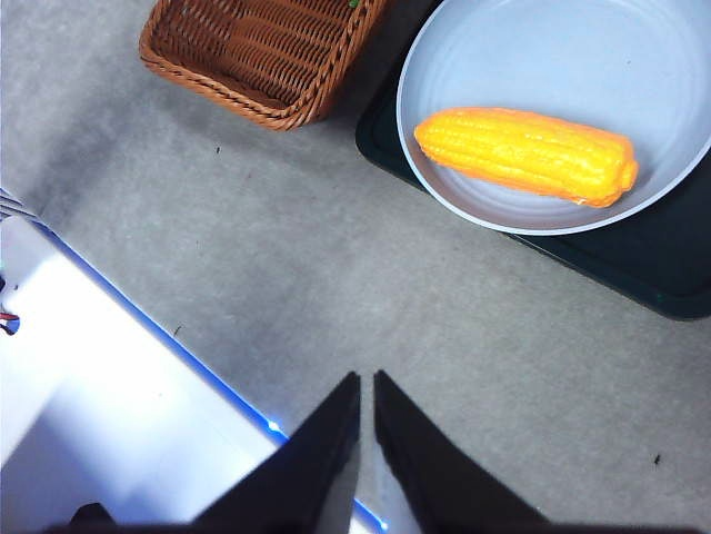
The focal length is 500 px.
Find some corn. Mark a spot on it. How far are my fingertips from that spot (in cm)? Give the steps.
Where the fingertips would meet: pixel (368, 385), depth: about 12.3 cm
Corn: pixel (524, 150), depth: about 29.4 cm
Forward = object depth - fingertip depth = 29.4 - 12.3 = 17.1 cm
Right of the fingertips: about 9.3 cm
Down from the fingertips: about -9.7 cm
Distance = sqrt(forward^2 + right^2 + down^2) = sqrt(17.1^2 + 9.3^2 + (-9.7)^2) = 21.7 cm
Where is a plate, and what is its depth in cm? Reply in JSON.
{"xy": [616, 66], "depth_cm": 32.4}
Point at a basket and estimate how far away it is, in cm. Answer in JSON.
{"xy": [270, 60], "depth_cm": 42.7}
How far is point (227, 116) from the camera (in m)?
0.443
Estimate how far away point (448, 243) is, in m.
0.344
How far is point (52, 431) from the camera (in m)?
0.424
